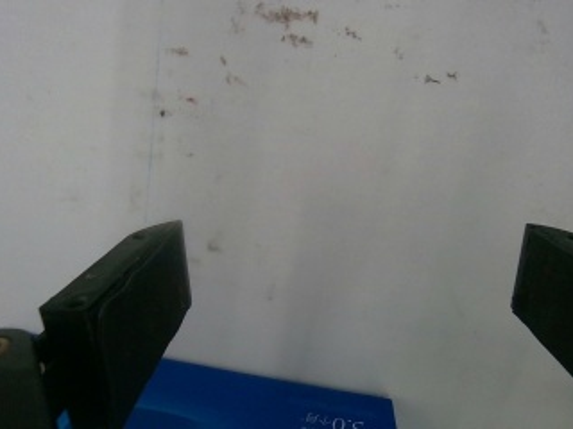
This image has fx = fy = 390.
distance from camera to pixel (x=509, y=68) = 0.180m
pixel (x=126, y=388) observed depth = 0.071m
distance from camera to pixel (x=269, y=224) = 0.213m
